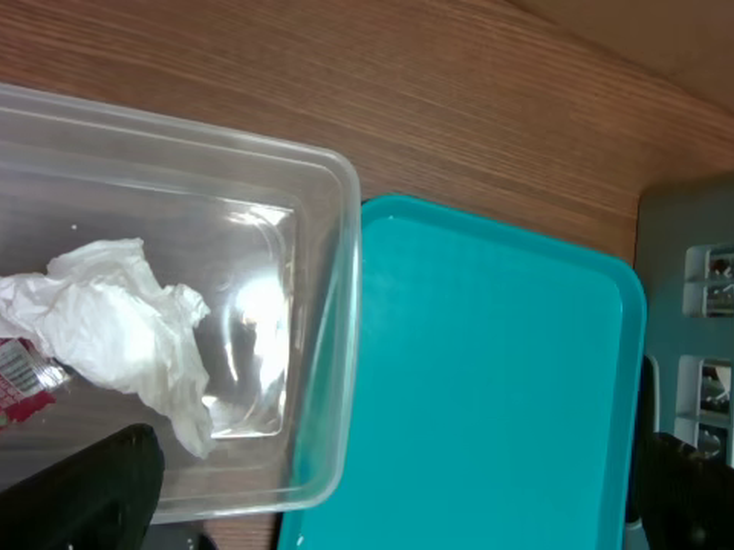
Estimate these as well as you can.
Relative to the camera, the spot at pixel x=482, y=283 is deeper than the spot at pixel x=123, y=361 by 13.1 cm.
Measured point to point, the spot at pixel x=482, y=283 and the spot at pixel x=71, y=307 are 28.7 cm apart.
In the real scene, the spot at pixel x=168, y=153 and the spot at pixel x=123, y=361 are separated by 12.1 cm, point to point.
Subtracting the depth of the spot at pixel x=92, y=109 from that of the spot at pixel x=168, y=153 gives 6.4 cm.
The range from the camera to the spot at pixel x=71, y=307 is 26.4 cm.
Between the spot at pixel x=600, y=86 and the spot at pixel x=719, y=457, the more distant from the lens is the spot at pixel x=600, y=86.
